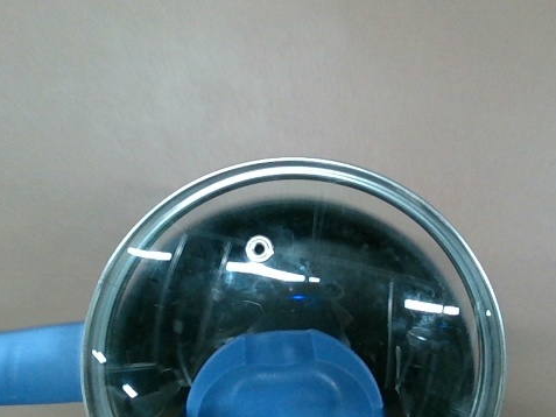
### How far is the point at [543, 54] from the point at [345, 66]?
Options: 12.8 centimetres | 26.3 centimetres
12.8 centimetres

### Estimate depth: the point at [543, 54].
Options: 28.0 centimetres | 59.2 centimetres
28.0 centimetres

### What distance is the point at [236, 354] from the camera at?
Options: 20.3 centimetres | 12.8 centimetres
12.8 centimetres

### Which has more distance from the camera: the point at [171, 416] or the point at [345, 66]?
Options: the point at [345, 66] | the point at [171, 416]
the point at [345, 66]

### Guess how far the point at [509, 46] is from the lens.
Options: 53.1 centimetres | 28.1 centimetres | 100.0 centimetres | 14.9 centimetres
28.1 centimetres

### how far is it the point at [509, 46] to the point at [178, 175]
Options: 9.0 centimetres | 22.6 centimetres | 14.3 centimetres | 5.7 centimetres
22.6 centimetres

